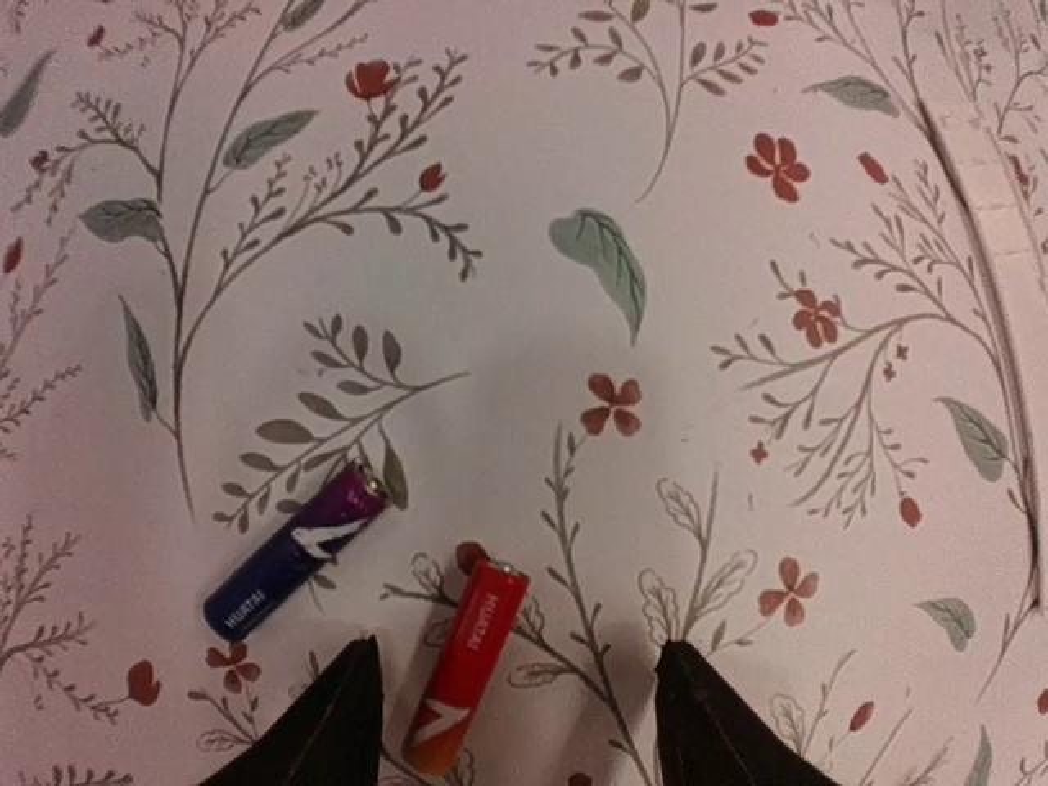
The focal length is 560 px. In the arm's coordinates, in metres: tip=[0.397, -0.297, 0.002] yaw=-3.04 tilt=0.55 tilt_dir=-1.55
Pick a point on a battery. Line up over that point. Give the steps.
Battery: at (496, 588)
Going straight down, the gripper lands at: (520, 661)
Offset right in the picture ≈ -0.004 m
Offset up in the picture ≈ 0.017 m
Picture right, in the arm's axes = (cos(yaw), sin(yaw)) = (cos(-3.04), sin(-3.04)) = (-0.995, -0.101)
Picture up, in the arm's axes = (-sin(yaw), cos(yaw)) = (0.101, -0.995)
Move = offset right × picture right + offset up × picture up = -0.004 × (-0.995, -0.101) + 0.017 × (0.101, -0.995) = (0.006, -0.017) m
Goal = tip + move = (0.397, -0.297) + (0.006, -0.017) = (0.403, -0.314) m
Distance to move = √(0.006² + (-0.017)²) = 0.018 m
Lined up before moving (within 0.02 m)? 0.018 < 0.02, so yes
